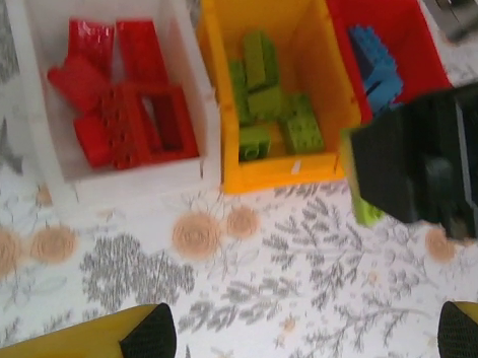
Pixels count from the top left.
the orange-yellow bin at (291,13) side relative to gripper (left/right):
left
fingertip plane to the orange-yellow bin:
351 mm
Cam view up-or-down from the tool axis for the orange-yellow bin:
up
